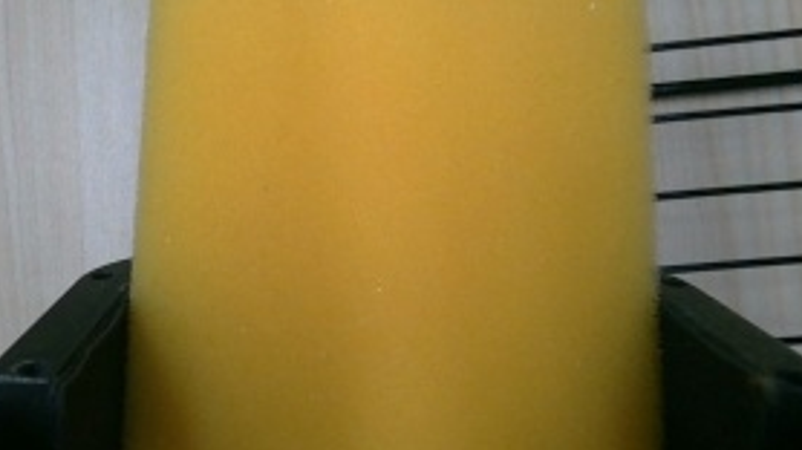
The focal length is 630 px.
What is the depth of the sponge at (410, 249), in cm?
7.2
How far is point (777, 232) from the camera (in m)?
0.174
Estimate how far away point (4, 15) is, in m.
0.196
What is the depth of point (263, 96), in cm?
7.0
